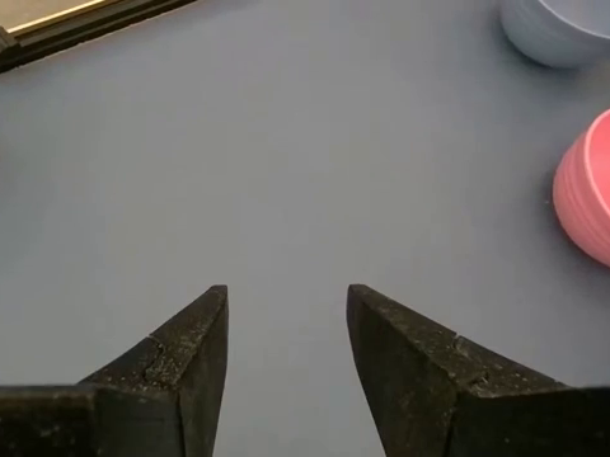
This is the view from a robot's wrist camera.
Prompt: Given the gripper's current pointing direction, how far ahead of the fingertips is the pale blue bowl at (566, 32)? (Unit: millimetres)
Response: 322mm forward.

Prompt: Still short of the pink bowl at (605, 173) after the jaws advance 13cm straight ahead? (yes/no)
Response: yes

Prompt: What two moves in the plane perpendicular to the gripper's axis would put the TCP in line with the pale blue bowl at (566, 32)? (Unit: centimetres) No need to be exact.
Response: Shift 28cm right and 10cm up.

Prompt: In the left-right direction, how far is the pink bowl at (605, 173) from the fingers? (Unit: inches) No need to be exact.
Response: Looks like 13in right.

